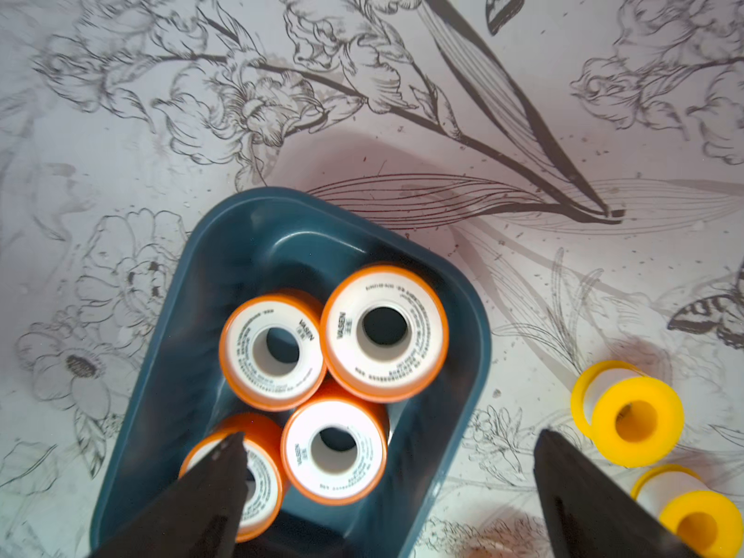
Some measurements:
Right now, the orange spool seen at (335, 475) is 118 millimeters from the gripper tips.
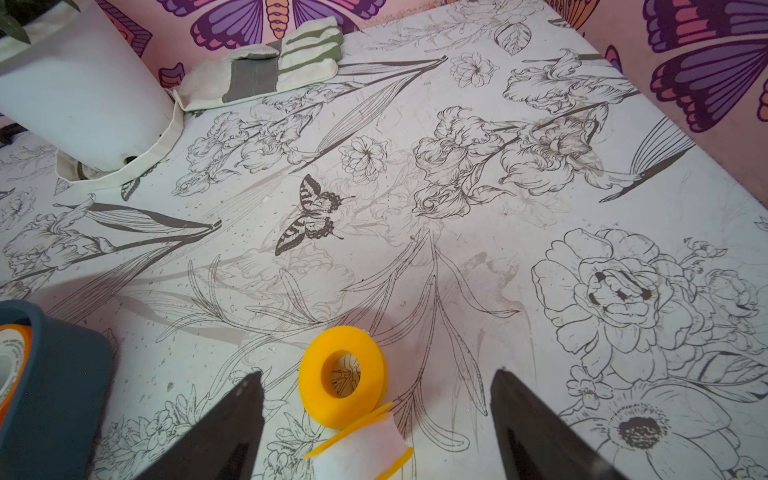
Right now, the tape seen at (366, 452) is 66 millimeters from the gripper tips.
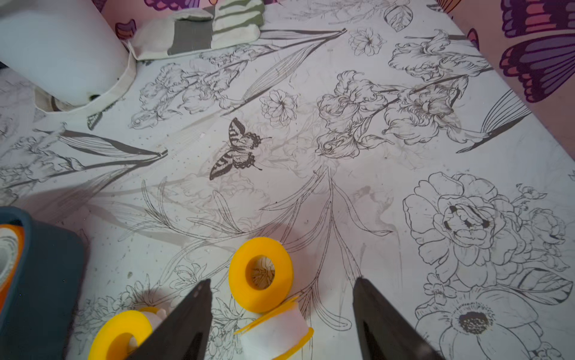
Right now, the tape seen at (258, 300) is 94 millimeters from the gripper tips.
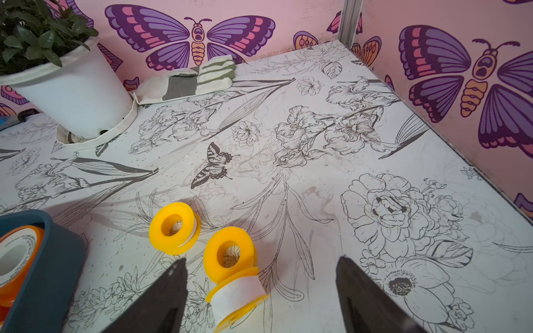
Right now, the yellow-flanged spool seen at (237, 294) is 93 millimeters from the gripper tips.
